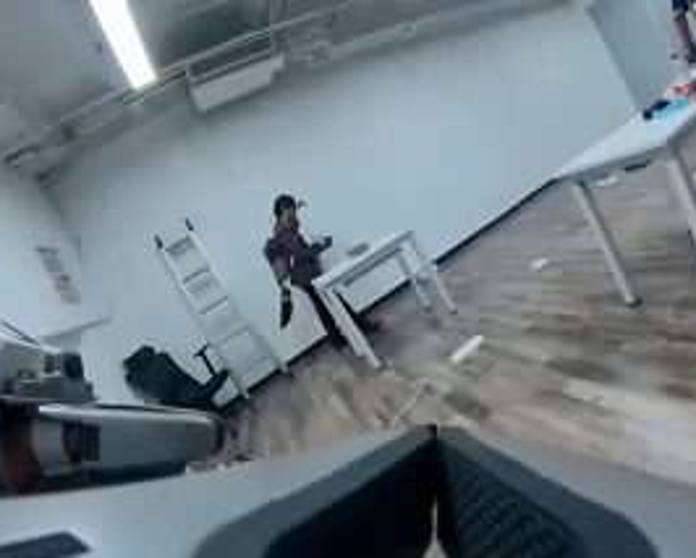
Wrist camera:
- distance camera to the ladder at 197,297: 4.2 meters
- Euclidean the ladder at 197,297–the surface at 168,187: 1.2 meters
- closer to camera (the surface at 171,24 vs the surface at 179,158): the surface at 171,24
- camera-to-surface at 168,187 distance: 4.2 meters
- depth at the surface at 527,294: 2.5 meters
- the surface at 171,24 distance from the surface at 197,137: 1.2 meters
- straight-line distance the surface at 527,294 to the surface at 315,22: 3.6 meters
